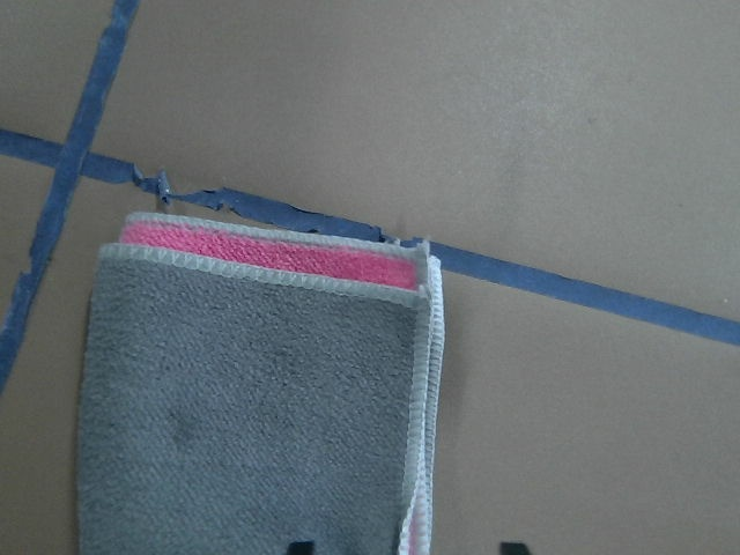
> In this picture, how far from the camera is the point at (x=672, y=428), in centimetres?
About 22.2 centimetres.
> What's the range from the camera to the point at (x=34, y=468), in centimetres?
Depth: 19.6 centimetres.
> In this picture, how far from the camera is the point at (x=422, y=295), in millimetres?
Roughly 208 millimetres.
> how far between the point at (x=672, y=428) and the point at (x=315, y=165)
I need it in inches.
7.2 inches or so.
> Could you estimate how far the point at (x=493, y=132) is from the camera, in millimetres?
Close to 232 millimetres.
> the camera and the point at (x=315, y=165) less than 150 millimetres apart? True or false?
False.
